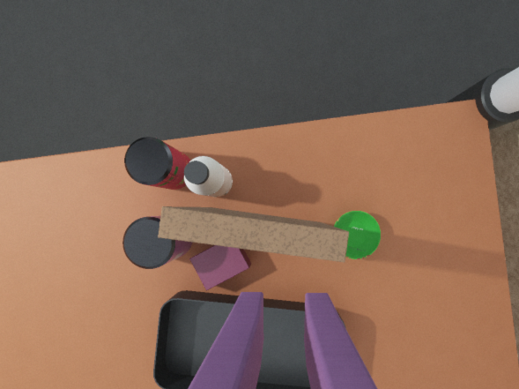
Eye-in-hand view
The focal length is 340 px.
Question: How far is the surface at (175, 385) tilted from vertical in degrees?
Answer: 0 deg

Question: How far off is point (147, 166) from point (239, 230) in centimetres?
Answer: 20.1 centimetres

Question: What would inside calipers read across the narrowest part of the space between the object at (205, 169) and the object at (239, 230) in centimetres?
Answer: 1.8 centimetres

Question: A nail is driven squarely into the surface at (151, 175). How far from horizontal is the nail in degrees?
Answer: 90 deg

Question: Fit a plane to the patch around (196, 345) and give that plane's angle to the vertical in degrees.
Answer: 90 deg

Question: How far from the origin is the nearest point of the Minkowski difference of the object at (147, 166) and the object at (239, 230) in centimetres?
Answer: 5.5 centimetres

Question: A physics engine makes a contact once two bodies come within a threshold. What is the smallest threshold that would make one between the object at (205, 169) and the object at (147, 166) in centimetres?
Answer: 1.3 centimetres

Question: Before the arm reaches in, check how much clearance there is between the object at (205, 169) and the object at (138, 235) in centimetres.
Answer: 5.7 centimetres

